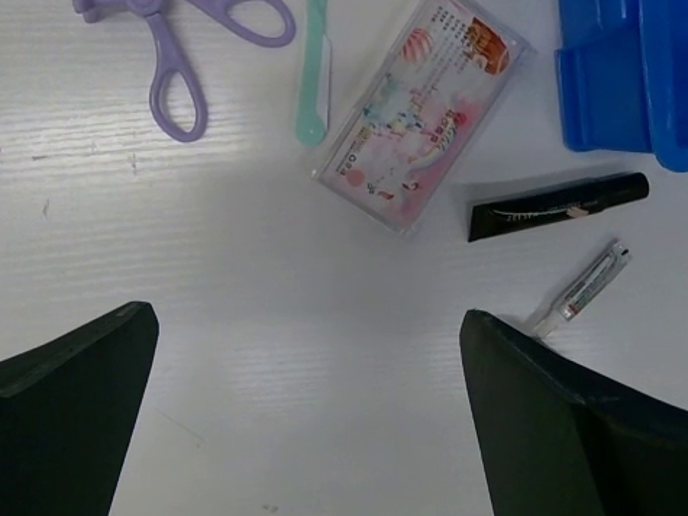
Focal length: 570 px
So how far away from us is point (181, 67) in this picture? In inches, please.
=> Around 10.8 inches.
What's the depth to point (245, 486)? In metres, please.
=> Its depth is about 0.334 metres.
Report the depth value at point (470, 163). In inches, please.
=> It's roughly 12.2 inches from the lens.
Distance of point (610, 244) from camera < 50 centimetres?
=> yep
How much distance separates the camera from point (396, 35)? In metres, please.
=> 0.289 metres from the camera.
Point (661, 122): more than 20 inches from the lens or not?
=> nope
